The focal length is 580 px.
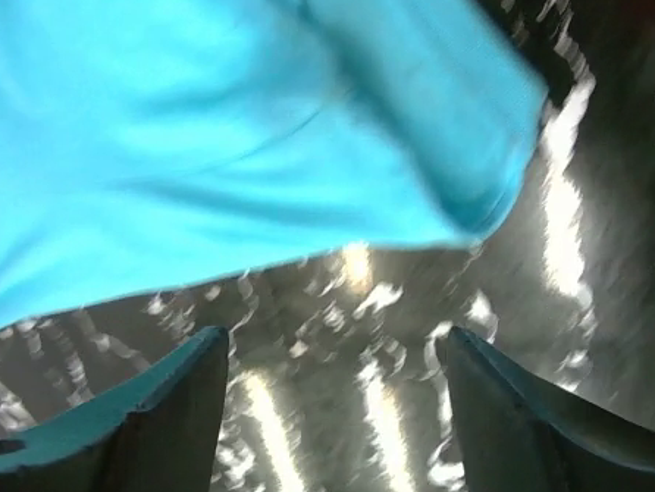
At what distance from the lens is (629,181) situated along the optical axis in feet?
0.633

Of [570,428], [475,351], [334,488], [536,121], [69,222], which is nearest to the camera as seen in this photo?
[570,428]

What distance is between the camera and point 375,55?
194mm

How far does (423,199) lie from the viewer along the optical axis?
0.194 meters

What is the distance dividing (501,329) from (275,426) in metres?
0.141

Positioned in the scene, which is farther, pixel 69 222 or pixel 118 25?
pixel 69 222

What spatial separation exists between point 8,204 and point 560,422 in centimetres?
26.1

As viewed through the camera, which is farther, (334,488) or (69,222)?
(334,488)

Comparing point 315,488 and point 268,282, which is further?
point 315,488

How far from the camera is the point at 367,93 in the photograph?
0.638 ft

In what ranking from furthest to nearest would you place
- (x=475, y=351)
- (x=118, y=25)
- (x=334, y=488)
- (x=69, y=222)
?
(x=334, y=488)
(x=69, y=222)
(x=118, y=25)
(x=475, y=351)

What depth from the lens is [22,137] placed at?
243 mm

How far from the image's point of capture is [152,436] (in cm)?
9.2

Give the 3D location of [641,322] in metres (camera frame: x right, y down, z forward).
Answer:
(0.121, 0.029, 0.216)

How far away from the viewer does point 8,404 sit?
0.384 metres

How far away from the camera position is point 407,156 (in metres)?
0.192

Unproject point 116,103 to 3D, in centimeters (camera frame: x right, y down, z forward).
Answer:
(-8.1, -5.5, 22.5)

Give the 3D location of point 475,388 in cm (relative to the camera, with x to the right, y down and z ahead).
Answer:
(3.1, 3.0, 12.0)

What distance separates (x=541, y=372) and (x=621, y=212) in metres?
0.080

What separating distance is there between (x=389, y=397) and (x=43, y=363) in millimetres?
215

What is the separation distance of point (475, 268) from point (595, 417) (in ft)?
0.468

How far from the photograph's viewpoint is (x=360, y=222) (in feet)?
0.691

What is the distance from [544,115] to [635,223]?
2.03 inches
